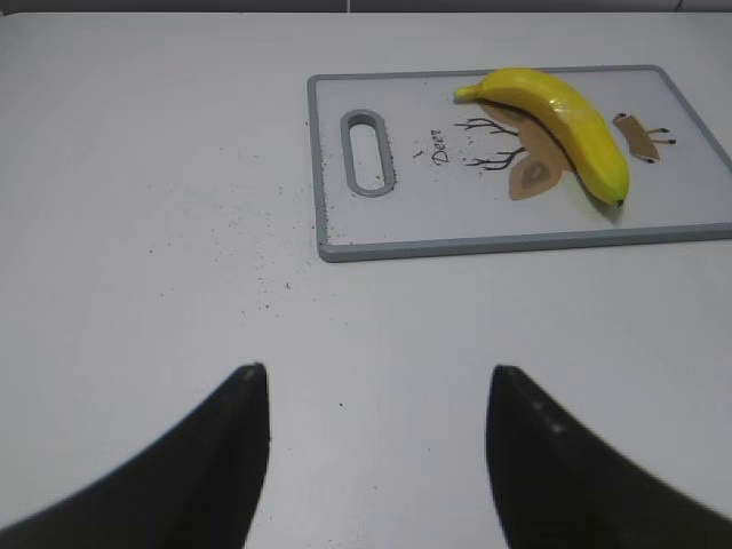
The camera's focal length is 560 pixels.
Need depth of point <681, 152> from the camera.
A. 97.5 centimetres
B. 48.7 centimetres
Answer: B. 48.7 centimetres
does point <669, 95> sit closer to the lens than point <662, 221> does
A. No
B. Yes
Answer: A. No
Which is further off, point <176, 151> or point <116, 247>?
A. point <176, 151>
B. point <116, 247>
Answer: A. point <176, 151>
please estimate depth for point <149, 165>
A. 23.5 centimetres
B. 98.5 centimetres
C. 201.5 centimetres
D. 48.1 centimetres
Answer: D. 48.1 centimetres
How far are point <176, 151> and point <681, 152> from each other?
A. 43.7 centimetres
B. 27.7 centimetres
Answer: A. 43.7 centimetres
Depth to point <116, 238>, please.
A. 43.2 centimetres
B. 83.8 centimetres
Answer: A. 43.2 centimetres
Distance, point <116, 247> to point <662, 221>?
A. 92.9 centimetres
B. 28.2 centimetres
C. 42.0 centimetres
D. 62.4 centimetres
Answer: C. 42.0 centimetres
